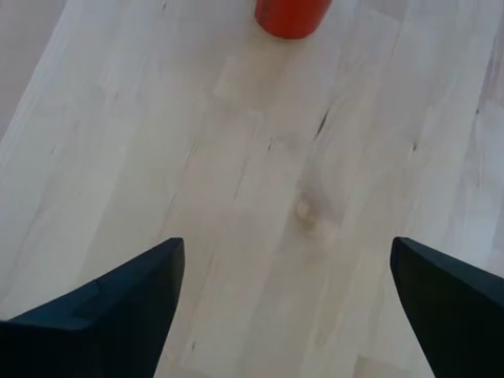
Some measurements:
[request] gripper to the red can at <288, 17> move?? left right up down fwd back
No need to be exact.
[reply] 2 centimetres right, 10 centimetres up and 21 centimetres forward, relative to the hand.
